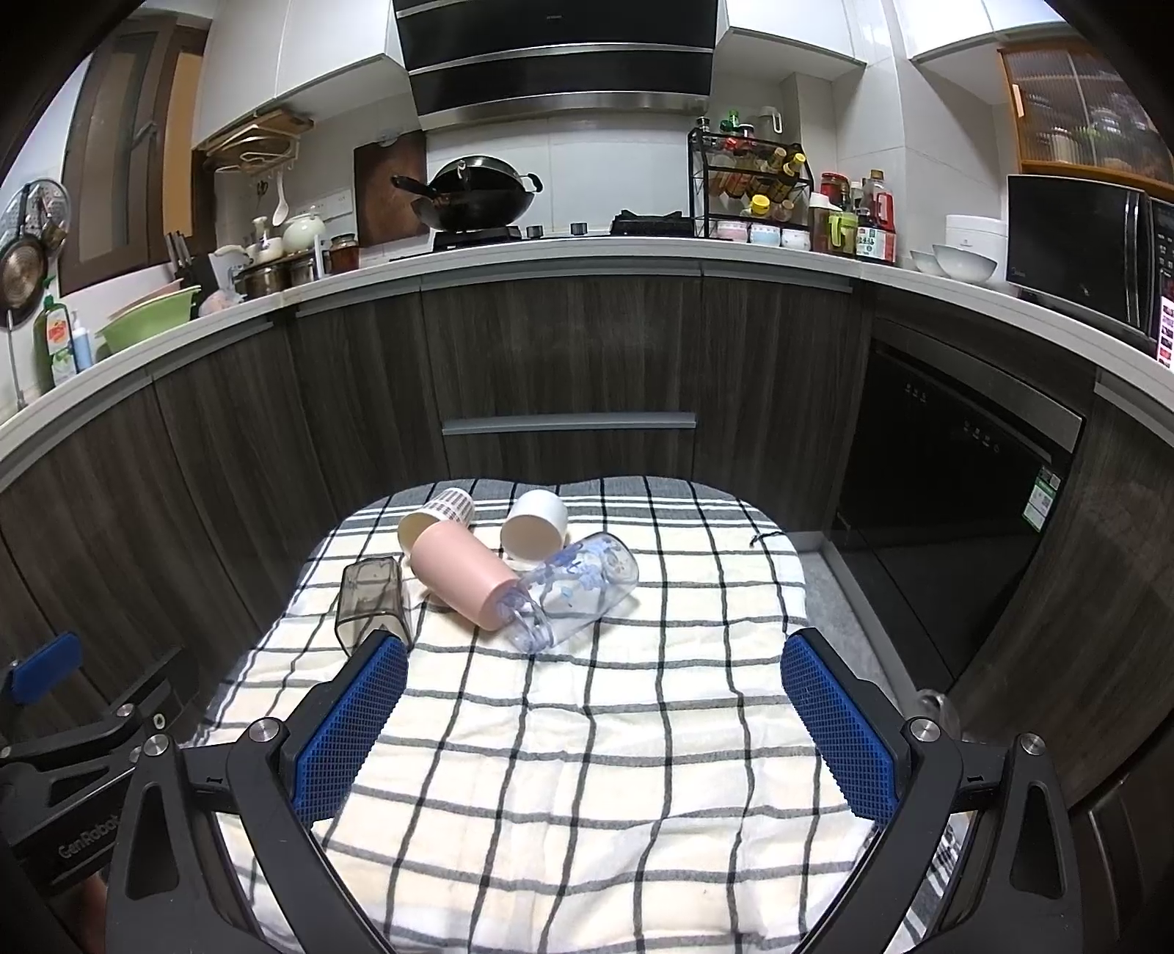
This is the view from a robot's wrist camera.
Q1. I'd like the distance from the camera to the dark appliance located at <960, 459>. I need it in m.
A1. 0.583 m

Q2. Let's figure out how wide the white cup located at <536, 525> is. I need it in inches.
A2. 2.5 in

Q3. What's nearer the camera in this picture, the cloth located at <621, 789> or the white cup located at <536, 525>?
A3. the cloth

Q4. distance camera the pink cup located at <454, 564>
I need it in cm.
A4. 40.4 cm

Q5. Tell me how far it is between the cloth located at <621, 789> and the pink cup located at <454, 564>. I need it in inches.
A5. 9.7 in

